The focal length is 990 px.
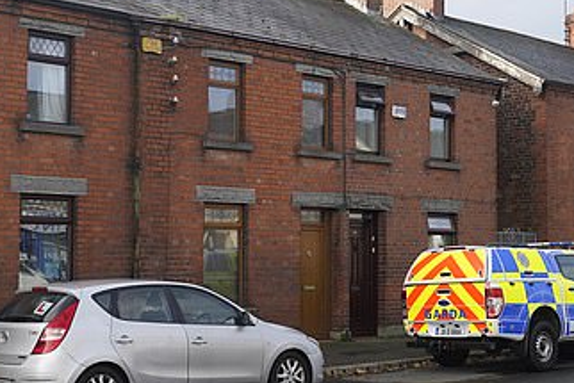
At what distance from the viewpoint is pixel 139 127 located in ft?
54.2

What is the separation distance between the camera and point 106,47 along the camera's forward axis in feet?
53.3

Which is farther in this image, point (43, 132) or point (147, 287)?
point (43, 132)

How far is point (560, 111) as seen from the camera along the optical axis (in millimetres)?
25170

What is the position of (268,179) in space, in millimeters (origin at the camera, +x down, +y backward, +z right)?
(-233, -18519, -355)

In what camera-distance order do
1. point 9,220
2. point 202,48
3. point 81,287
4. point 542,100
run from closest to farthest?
point 81,287 < point 9,220 < point 202,48 < point 542,100

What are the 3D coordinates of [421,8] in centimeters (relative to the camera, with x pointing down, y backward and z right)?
(-509, -2773, 371)

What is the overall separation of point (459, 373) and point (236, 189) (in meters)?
5.19

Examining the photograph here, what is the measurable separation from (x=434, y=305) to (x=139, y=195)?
513 cm

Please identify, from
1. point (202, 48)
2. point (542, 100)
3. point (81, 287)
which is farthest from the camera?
point (542, 100)

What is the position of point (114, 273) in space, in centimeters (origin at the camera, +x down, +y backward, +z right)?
(135, -1615, -284)

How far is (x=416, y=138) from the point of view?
21.4 metres

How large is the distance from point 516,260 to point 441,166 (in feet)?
22.1

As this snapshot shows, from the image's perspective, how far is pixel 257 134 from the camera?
60.3ft

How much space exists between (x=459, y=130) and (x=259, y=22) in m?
5.71

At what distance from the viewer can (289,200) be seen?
18.8 m

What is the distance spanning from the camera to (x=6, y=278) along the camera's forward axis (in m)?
14.8

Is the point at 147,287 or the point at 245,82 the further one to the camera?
the point at 245,82

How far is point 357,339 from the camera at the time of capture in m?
20.0

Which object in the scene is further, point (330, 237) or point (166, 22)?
point (330, 237)

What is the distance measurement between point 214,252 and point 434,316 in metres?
4.34

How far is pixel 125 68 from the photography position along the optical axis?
54.2ft

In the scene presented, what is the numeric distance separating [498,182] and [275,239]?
9.37 metres
